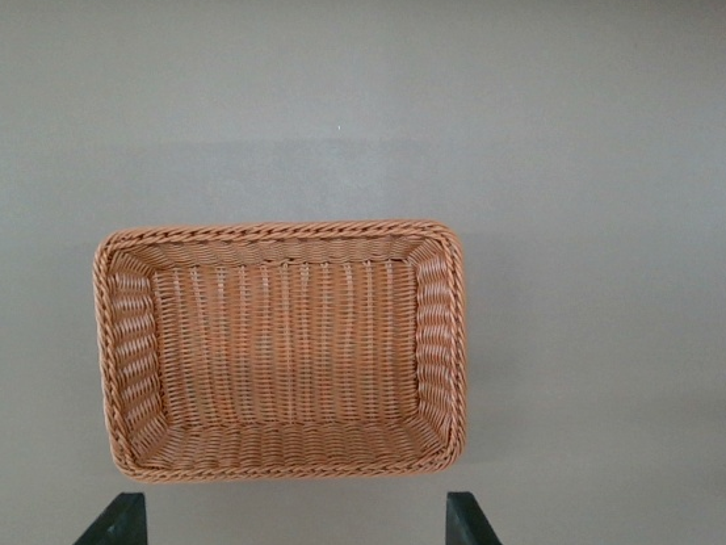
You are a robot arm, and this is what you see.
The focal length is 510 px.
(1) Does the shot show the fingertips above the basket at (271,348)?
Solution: No.
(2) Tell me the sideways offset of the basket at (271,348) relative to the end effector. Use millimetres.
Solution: That's 52 millimeters left.
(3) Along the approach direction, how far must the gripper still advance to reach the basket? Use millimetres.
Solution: 370 millimeters more.
